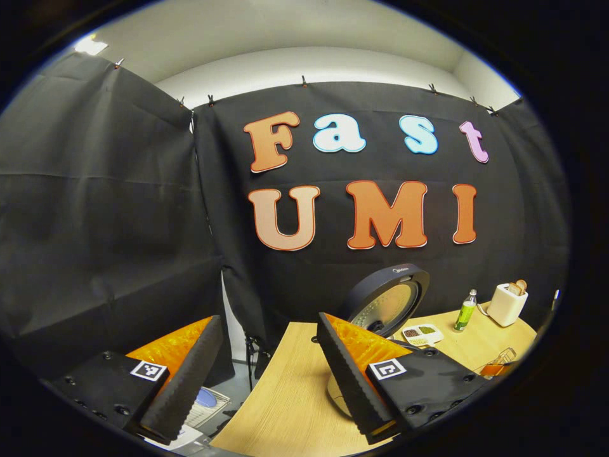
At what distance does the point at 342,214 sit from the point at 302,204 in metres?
0.18

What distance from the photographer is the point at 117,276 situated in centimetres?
35.7

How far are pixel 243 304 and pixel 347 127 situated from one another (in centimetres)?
119.6

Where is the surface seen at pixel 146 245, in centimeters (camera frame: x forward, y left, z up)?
(50.7, 50.3, -6.2)

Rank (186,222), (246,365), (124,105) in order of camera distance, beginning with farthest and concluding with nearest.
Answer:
(246,365)
(186,222)
(124,105)

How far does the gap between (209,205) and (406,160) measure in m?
1.00

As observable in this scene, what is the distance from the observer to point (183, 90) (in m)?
0.94

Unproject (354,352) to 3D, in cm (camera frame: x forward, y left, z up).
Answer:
(9.5, -3.4, -8.0)

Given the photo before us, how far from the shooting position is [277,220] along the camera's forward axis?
94.1 cm

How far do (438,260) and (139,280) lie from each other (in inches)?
45.59

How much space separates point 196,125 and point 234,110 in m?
0.25

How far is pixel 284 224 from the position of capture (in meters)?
0.93

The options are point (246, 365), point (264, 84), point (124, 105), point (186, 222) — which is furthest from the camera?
point (246, 365)

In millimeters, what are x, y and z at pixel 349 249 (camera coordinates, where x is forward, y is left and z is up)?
(872, -199, -104)

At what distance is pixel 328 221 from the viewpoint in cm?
87.9

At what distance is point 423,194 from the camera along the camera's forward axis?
763 mm

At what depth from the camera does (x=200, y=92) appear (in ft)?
3.10

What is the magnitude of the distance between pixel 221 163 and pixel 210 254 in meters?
0.56

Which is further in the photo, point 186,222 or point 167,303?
point 186,222

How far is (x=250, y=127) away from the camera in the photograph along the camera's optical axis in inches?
35.55

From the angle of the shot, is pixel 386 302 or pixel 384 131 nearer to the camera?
pixel 386 302

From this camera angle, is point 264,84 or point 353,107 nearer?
point 353,107

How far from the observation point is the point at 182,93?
3.092 ft
